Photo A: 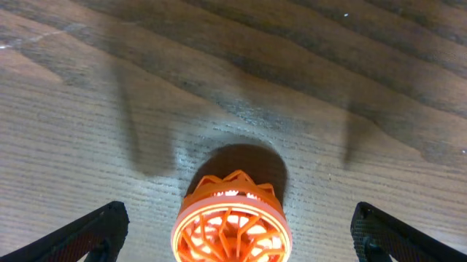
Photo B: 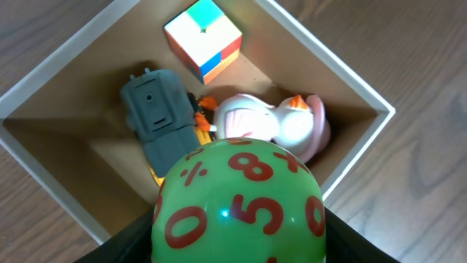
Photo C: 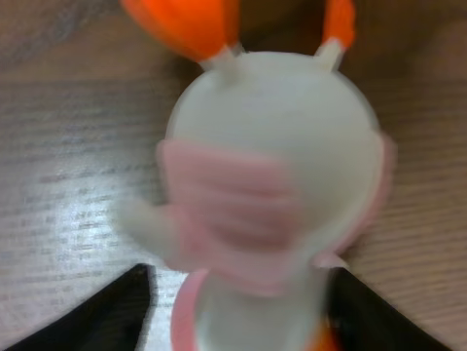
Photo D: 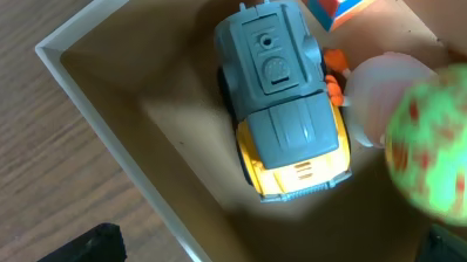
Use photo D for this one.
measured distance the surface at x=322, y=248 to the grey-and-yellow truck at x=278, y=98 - 11.3 cm
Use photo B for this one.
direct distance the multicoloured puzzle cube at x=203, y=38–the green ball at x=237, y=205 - 17.5 cm
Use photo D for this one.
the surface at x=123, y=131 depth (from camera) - 16.8 cm
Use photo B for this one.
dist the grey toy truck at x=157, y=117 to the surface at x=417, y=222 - 28.2 cm
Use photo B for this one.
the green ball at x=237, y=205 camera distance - 6.5 cm
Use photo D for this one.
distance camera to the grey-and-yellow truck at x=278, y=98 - 17.6 cm
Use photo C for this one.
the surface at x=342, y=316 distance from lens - 8.2 cm
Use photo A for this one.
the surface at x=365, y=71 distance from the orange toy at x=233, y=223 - 8.0 cm
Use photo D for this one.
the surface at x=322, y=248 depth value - 23.7 cm
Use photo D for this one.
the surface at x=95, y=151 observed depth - 25.7 cm
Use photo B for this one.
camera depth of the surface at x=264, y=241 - 6.2 cm
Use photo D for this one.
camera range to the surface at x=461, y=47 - 22.1 cm
